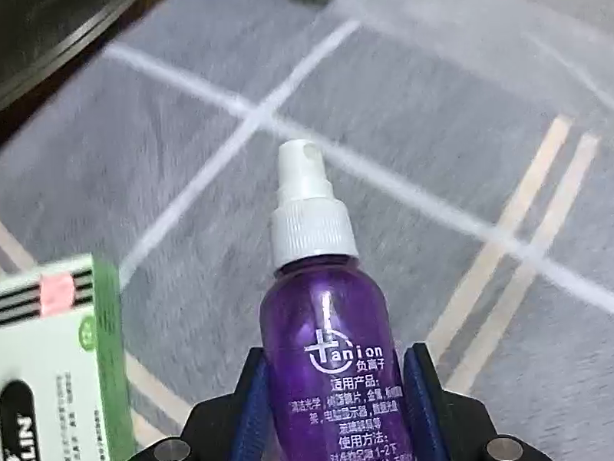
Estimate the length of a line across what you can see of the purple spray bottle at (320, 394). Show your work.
True span ~ 3.0 cm
Opposite edges: (270, 404), (402, 380)
Span in pixels = sqrt((402 - 270)**2 + (404 - 380)**2) = 134 px
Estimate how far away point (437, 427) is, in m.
0.086
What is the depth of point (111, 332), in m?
0.158
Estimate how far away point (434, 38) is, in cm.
54.2
